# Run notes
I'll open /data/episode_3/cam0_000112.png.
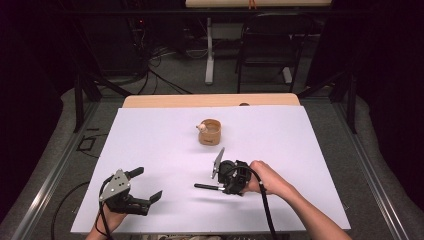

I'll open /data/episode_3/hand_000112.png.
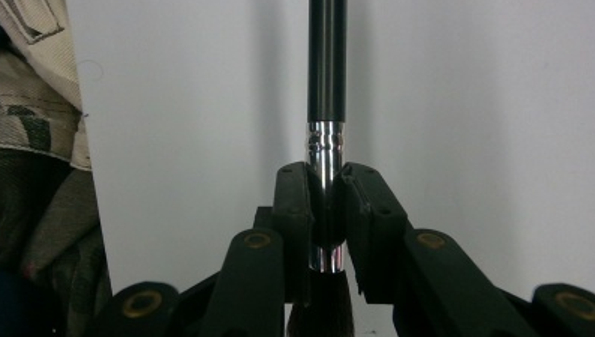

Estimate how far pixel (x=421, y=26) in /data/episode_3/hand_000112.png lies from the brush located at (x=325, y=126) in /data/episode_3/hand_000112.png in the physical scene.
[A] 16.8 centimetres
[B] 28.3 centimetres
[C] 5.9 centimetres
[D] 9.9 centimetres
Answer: D
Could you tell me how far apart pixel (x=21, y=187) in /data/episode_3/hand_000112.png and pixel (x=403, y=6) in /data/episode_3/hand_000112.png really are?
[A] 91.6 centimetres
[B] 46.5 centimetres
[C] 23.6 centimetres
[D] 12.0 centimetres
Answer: C
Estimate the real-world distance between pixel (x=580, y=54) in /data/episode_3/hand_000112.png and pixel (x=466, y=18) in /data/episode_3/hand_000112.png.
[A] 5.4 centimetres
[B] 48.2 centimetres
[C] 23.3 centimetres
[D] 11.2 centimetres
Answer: A
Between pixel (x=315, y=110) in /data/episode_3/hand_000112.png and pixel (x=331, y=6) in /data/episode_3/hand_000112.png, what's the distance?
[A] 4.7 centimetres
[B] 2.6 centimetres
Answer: B
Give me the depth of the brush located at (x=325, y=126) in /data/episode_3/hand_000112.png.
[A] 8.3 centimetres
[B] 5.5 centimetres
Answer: A
